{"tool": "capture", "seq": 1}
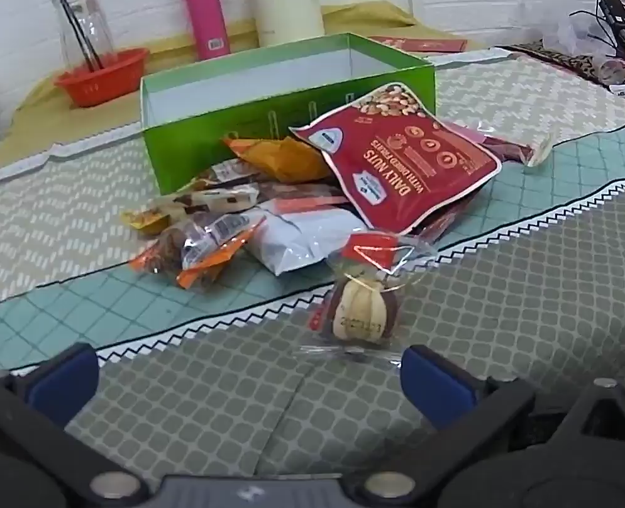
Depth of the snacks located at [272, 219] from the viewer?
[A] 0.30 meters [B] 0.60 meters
[A]
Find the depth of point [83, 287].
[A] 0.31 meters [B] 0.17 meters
[A]
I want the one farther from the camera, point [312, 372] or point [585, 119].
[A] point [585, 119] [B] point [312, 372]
[A]
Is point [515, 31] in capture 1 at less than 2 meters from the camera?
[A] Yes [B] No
[A]
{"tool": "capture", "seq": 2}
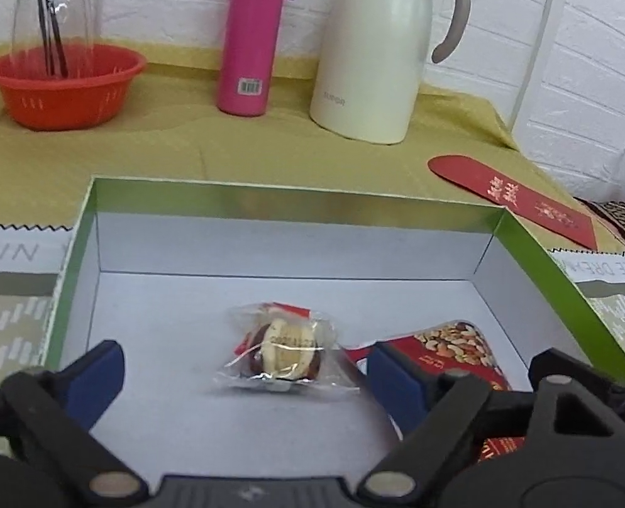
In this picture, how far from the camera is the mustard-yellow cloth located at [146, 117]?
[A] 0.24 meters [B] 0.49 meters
[B]
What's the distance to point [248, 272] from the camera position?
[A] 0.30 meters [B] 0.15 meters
[A]
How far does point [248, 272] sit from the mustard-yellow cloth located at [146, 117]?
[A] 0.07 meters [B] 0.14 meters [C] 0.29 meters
[C]
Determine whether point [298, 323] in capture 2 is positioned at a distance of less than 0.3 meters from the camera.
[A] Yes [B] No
[A]
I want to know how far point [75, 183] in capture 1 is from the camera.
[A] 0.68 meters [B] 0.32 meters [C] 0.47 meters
[C]
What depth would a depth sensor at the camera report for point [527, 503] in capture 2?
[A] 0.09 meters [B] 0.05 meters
[B]
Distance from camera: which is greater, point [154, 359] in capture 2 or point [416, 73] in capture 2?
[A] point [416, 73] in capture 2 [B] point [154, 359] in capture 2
[A]
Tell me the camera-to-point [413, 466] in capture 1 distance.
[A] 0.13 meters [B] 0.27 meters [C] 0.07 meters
[C]
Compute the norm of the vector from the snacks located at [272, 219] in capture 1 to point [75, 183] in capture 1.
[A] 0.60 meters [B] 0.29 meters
[B]
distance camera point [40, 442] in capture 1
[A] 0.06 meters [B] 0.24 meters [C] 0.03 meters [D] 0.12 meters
[A]
